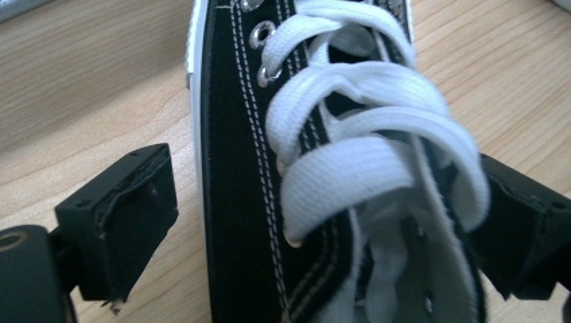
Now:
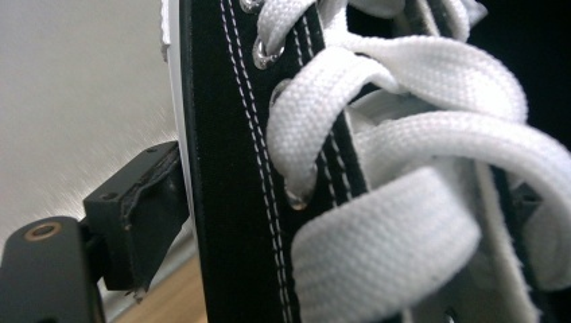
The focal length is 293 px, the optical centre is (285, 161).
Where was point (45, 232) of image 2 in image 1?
on the gripper
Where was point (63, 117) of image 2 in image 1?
out of view
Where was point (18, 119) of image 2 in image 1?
out of view
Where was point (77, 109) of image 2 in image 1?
out of view
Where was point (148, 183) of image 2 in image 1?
on the gripper
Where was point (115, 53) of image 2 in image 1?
out of view
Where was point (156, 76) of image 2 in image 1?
out of view
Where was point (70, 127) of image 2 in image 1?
out of view
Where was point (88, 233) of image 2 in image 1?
on the gripper
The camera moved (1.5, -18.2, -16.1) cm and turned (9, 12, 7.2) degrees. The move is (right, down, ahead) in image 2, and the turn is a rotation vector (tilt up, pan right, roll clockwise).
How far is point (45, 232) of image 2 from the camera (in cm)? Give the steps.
Same point in image 1: it moves with the camera, so can't triangulate
Depth ≈ 6.7 cm
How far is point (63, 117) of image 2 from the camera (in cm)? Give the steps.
Same point in image 1: out of view, so can't triangulate
Depth ≈ 31.9 cm
